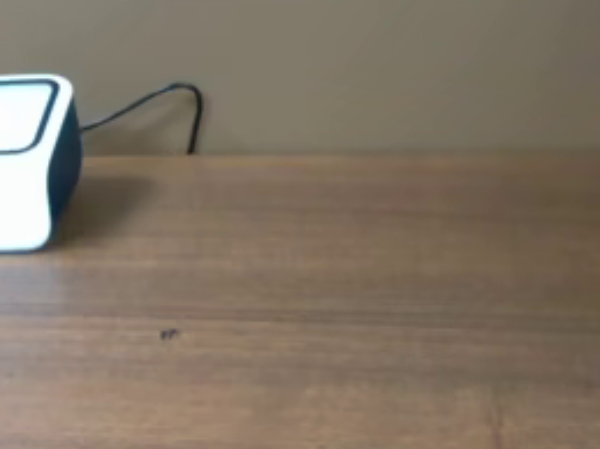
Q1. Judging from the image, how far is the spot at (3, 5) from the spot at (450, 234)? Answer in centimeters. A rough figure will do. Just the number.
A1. 40

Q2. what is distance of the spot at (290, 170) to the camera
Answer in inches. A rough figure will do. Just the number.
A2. 24

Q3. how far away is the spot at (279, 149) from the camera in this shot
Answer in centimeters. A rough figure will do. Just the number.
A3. 64

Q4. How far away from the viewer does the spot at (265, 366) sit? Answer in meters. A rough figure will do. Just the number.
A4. 0.40

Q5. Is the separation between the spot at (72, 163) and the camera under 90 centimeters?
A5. yes

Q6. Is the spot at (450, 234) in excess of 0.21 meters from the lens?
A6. yes

